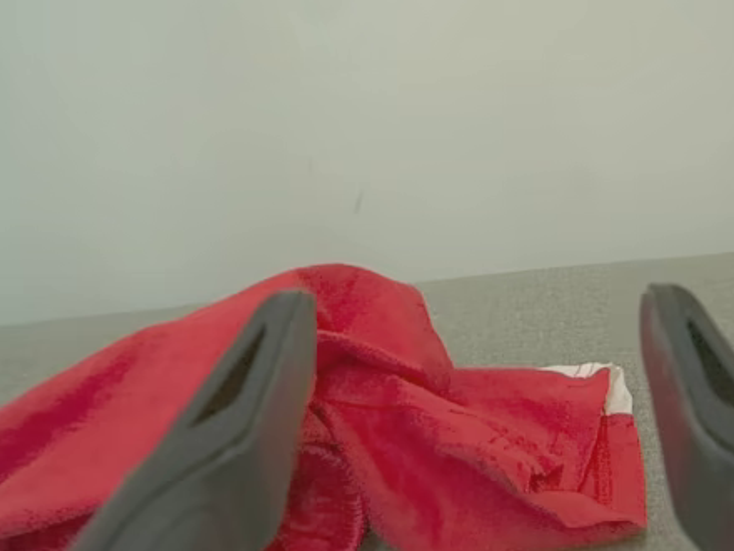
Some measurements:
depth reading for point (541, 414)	314 mm
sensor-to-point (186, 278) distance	738 mm
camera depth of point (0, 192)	741 mm
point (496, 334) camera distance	412 mm
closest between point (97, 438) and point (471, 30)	point (97, 438)
